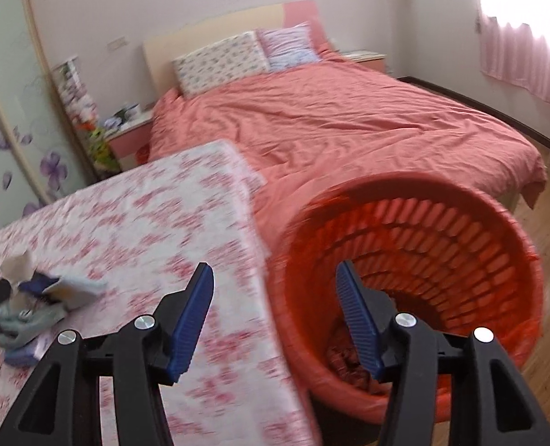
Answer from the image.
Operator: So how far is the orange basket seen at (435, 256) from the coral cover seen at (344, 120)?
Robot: In the real scene, the orange basket seen at (435, 256) and the coral cover seen at (344, 120) are separated by 833 millimetres, point to point.
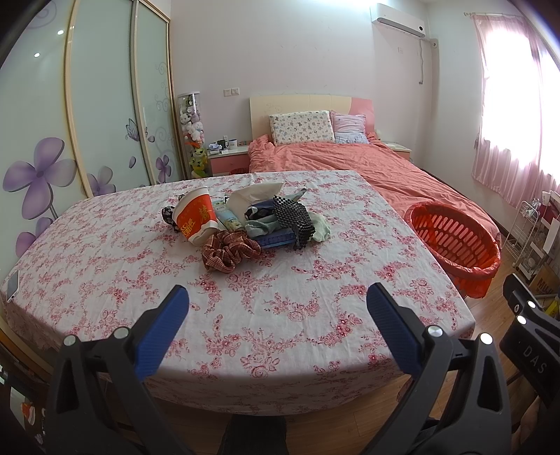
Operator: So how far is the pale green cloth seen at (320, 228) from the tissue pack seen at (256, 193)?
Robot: In the real scene, the pale green cloth seen at (320, 228) and the tissue pack seen at (256, 193) are separated by 138 millimetres, point to point.
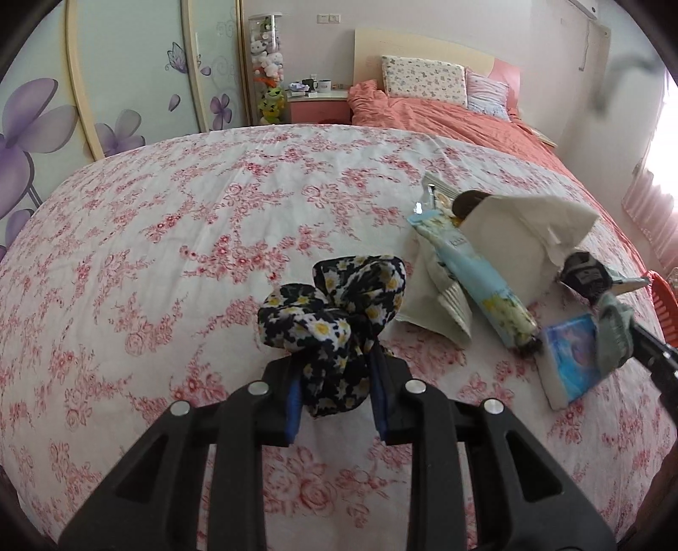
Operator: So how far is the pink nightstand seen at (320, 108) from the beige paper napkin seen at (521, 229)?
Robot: In the real scene, the pink nightstand seen at (320, 108) and the beige paper napkin seen at (521, 229) are separated by 1834 millimetres, point to point.
